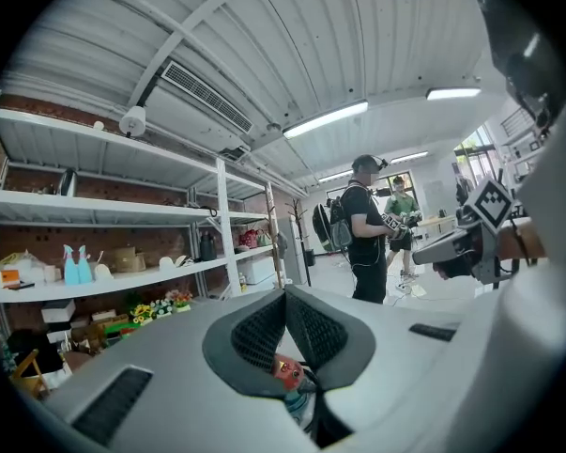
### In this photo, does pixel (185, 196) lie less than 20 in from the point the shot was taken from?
No.

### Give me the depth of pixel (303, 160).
317.6 cm.

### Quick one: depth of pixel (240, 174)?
255.8 cm.

